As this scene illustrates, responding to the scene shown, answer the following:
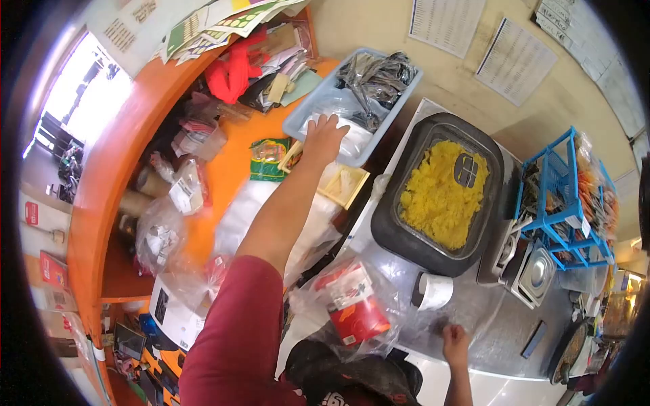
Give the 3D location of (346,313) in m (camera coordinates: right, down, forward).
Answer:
(0.013, 0.237, 0.404)

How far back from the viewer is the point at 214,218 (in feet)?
2.096

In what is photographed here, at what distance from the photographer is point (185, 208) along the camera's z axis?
572 mm

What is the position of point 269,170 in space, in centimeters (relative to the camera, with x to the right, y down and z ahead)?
(-21.3, -9.9, 60.2)

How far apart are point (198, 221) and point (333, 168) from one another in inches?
20.10

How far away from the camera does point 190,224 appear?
0.599 m

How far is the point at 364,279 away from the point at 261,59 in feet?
2.451

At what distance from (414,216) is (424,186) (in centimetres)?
9.3

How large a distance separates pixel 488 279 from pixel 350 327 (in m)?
0.472

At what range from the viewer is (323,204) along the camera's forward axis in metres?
0.586

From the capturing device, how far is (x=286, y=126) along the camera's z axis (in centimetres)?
60.2

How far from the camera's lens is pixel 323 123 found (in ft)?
1.551

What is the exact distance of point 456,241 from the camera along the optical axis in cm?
50.8

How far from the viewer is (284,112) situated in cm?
73.0

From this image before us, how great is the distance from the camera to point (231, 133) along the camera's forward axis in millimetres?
702

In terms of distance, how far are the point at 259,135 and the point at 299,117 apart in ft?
0.672

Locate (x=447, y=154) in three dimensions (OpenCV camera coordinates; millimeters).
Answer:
(335, -153, 578)

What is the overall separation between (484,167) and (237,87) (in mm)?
791
